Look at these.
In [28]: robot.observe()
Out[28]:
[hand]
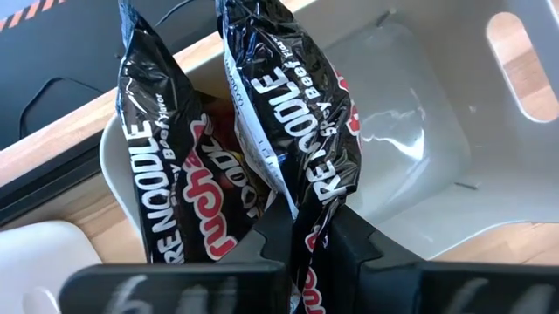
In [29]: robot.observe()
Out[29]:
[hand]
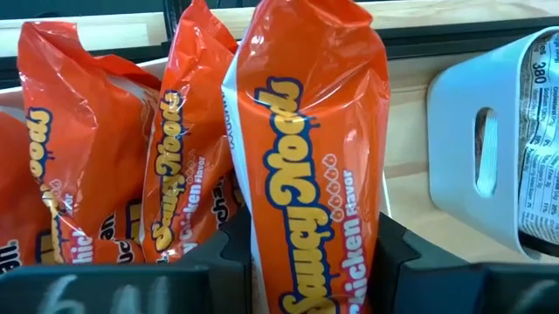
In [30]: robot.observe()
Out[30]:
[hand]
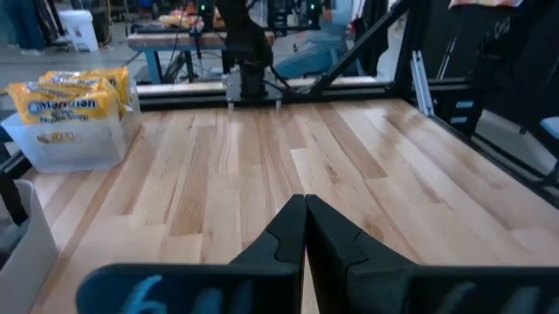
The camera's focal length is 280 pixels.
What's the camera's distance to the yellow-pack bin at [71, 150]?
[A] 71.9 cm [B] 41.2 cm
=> B
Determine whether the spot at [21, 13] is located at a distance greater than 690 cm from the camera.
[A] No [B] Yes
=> A
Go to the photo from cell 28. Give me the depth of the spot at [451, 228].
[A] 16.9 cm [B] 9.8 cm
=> A
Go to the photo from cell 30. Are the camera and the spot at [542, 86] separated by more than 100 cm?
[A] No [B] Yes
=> B
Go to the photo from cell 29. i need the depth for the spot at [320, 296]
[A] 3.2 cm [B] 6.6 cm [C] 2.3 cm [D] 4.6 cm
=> B
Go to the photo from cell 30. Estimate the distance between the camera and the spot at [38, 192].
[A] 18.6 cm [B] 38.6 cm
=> B
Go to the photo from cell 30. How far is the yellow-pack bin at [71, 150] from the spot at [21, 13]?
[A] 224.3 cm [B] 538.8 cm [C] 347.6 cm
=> B
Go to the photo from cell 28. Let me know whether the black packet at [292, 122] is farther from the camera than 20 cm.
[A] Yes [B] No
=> B
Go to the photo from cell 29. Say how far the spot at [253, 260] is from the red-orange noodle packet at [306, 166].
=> 2.7 cm
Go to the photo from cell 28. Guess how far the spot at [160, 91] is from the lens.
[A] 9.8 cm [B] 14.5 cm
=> A
